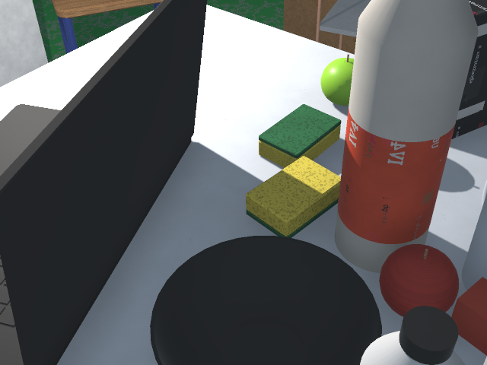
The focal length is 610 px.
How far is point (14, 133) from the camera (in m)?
0.74
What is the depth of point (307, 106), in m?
0.74
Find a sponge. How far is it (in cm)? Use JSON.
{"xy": [294, 197], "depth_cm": 62.0}
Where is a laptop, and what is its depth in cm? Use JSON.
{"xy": [90, 179], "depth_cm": 46.1}
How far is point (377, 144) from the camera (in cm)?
49.0
